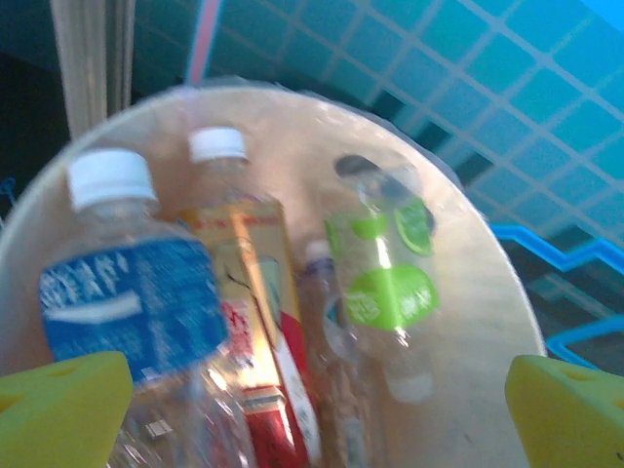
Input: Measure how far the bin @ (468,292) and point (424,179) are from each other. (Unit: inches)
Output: Straight line: 3.2 inches.
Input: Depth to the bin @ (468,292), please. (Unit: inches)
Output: The depth is 9.9 inches.
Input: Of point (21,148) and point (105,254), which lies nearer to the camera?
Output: Looks like point (105,254).
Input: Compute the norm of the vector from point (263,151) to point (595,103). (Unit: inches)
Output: 8.5 inches
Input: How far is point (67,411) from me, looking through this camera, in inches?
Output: Point (67,411) sits about 2.8 inches away.
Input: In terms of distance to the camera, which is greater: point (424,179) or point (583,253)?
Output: That would be point (583,253).
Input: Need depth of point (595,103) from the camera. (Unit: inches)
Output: Somewhere near 9.5 inches.
